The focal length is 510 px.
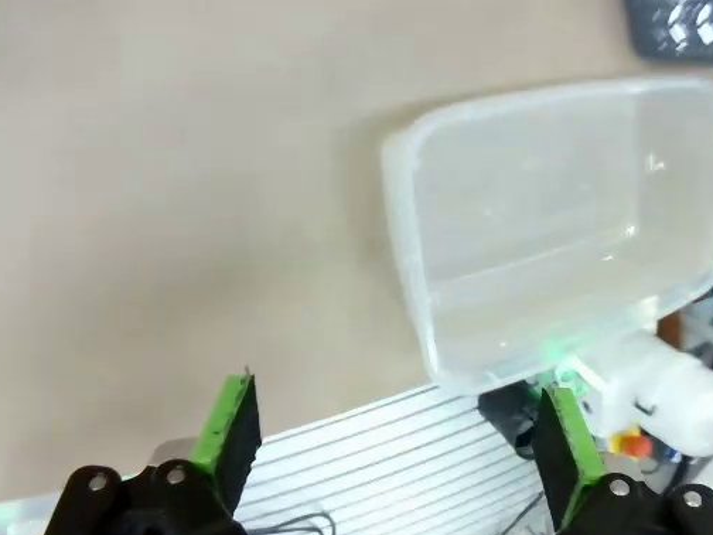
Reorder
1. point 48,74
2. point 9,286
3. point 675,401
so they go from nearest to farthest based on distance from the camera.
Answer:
point 48,74 < point 9,286 < point 675,401

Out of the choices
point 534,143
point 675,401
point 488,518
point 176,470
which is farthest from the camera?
point 488,518

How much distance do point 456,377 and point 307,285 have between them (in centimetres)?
13.9

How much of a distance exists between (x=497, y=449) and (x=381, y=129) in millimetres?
544

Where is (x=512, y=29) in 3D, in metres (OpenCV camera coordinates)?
(0.133, -0.204, 0.393)

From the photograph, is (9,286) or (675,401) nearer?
(9,286)

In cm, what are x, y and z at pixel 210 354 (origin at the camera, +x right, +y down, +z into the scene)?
(-12.0, 7.1, 40.5)

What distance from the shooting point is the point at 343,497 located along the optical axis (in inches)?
26.50

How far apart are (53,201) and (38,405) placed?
0.586 feet

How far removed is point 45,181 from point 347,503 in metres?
0.571

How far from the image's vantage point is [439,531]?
74.8 cm

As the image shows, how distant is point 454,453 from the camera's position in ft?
2.308

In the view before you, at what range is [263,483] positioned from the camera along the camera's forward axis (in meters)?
0.631

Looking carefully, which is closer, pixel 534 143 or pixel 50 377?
pixel 50 377

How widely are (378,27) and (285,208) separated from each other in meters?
0.158

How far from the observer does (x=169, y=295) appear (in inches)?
15.04

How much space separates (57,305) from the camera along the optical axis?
0.358 meters

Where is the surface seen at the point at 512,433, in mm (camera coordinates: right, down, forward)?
(203, 217, 625)

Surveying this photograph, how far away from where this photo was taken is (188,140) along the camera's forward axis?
353 millimetres

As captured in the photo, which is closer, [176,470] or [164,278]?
[176,470]

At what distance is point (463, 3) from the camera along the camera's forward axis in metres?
0.376

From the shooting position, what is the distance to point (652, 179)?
48.2 centimetres

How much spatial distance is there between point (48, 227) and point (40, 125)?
0.077 m
